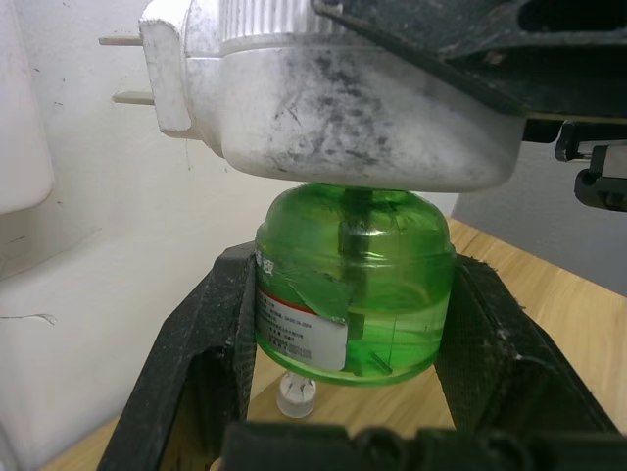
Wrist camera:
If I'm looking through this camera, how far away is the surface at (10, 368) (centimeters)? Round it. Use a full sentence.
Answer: The range from the camera to the surface at (10, 368) is 18 cm.
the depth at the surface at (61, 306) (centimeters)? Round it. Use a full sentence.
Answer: Looking through the camera, the surface at (61, 306) is about 19 cm away.
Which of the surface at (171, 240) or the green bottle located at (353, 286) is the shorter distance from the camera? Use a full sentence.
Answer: Of the two, the surface at (171, 240) and the green bottle located at (353, 286), the one nearest the camera is the green bottle located at (353, 286).
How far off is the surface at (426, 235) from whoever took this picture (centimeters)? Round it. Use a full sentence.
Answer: The estimated depth of the surface at (426, 235) from the camera is 7 cm.
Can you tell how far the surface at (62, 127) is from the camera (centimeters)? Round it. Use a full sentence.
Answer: The distance from the camera to the surface at (62, 127) is 16 cm.
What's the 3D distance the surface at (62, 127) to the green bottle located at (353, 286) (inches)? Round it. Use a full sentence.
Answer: Measured point to point, the surface at (62, 127) and the green bottle located at (353, 286) are 6 in apart.
